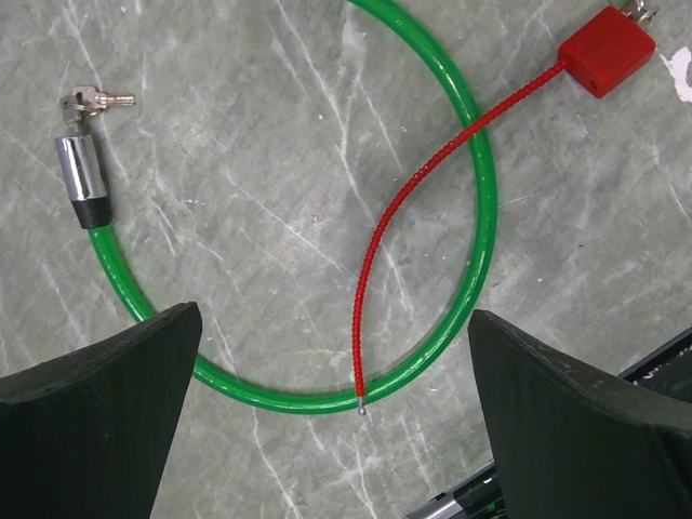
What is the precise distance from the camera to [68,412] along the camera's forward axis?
82 mm

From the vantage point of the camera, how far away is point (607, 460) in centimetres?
6.8

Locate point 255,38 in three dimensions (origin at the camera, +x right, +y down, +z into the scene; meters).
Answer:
(-0.053, -0.130, 0.276)

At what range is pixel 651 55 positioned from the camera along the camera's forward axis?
0.742 ft

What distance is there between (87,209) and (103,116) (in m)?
0.06

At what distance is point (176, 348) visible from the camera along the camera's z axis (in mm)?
131

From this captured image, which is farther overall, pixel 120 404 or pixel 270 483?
pixel 270 483

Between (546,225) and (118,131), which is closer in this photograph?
(546,225)

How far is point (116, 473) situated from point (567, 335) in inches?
10.51

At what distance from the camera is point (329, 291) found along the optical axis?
306mm

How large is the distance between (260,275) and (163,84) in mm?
133

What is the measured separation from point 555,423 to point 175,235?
0.914ft

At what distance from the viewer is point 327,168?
287mm

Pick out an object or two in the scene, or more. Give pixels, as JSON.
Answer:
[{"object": "green cable", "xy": [481, 195]}]

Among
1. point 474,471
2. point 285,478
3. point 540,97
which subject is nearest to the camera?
point 540,97

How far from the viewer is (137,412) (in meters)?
0.11

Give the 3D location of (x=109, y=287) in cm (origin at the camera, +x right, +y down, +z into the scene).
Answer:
(-16.7, 2.0, 33.1)

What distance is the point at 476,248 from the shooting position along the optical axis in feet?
0.91
